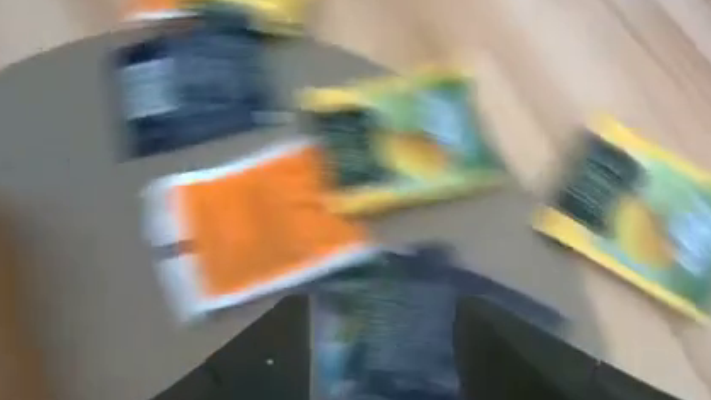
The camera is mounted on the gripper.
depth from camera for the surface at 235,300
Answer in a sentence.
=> Along the camera's viewing axis, the surface at 235,300 is 22.2 cm out.
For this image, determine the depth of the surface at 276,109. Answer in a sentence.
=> Relative to the camera, the surface at 276,109 sits at a depth of 26.3 cm.
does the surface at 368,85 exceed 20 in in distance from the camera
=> no
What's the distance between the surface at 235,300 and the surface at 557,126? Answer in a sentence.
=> The Euclidean distance from the surface at 235,300 to the surface at 557,126 measures 16.6 cm.
